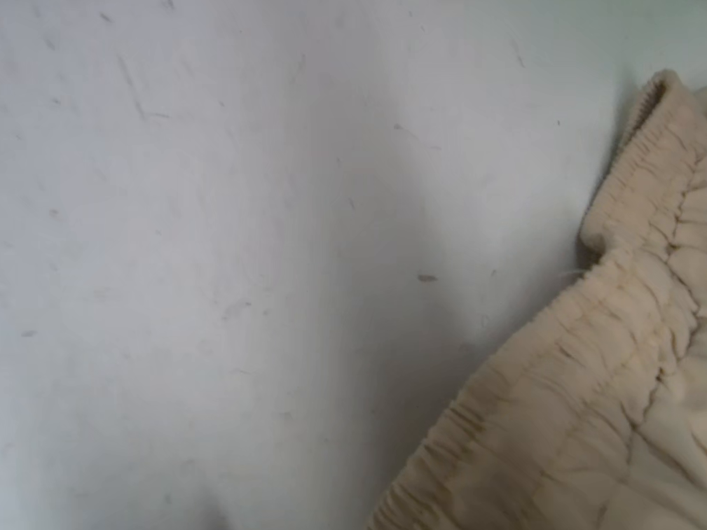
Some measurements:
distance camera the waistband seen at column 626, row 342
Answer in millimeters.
145 millimeters
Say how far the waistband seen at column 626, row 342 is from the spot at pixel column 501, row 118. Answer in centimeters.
9.9 centimeters
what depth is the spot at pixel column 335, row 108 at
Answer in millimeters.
165 millimeters
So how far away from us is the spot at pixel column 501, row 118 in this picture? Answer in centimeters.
20.1 centimeters
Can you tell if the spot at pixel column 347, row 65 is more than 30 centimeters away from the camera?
nope
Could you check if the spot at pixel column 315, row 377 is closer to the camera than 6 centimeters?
nope
